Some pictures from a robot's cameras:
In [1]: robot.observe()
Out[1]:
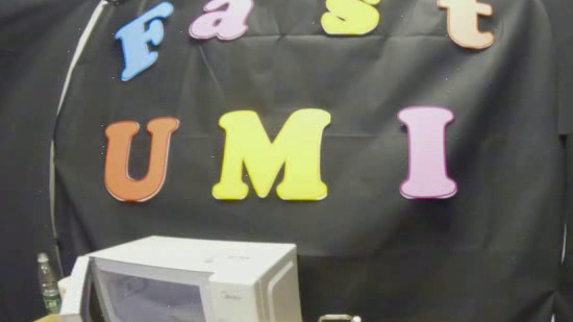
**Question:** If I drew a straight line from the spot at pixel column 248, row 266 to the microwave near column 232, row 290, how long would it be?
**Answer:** 9.1 centimeters

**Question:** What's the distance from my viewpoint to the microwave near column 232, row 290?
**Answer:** 50.2 centimeters

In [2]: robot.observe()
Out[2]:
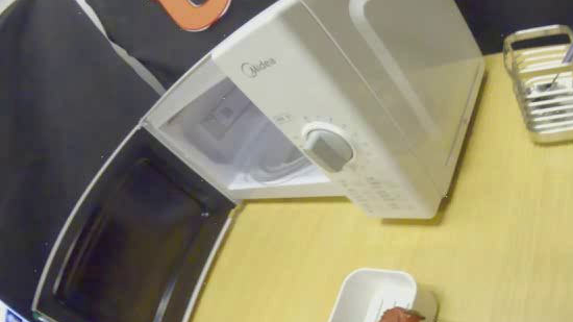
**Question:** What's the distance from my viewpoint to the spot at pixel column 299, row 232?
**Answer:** 44.4 centimeters

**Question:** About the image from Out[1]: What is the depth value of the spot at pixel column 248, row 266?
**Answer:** 58.9 centimeters

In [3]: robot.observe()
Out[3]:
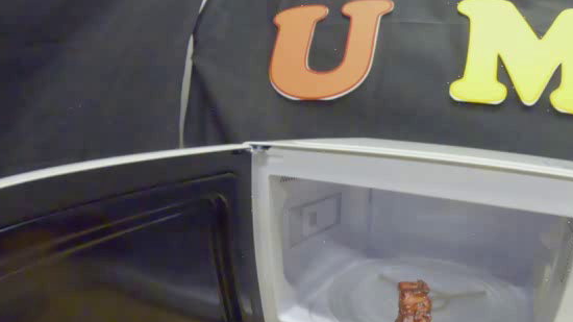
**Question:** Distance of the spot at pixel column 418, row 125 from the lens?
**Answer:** 62.0 centimeters

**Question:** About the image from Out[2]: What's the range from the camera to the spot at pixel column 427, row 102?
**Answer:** 27.4 centimeters

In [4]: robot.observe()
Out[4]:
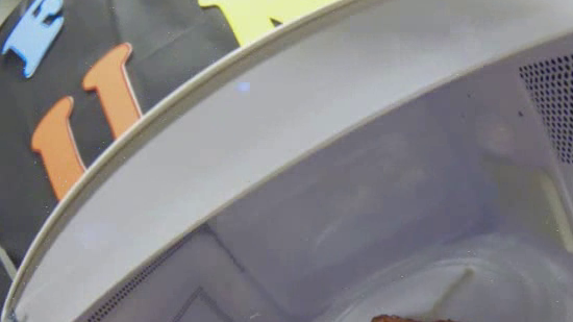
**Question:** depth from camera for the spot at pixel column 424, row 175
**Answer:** 33.9 centimeters

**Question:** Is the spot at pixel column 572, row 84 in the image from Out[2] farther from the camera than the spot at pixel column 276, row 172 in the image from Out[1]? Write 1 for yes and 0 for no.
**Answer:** 0

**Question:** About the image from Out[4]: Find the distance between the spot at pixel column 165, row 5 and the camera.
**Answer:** 53.6 centimeters

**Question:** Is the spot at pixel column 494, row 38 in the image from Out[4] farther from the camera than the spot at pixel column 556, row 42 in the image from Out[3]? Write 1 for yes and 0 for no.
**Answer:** 0

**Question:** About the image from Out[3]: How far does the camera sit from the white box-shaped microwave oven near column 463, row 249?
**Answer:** 45.3 centimeters

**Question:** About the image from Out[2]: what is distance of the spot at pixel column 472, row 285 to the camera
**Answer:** 22.3 centimeters

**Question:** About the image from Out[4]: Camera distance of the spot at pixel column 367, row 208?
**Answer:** 35.2 centimeters

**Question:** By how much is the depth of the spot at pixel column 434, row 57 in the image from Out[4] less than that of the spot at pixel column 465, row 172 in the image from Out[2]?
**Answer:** 24.4 centimeters

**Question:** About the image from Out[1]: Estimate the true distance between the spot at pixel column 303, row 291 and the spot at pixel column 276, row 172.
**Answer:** 40.0 centimeters

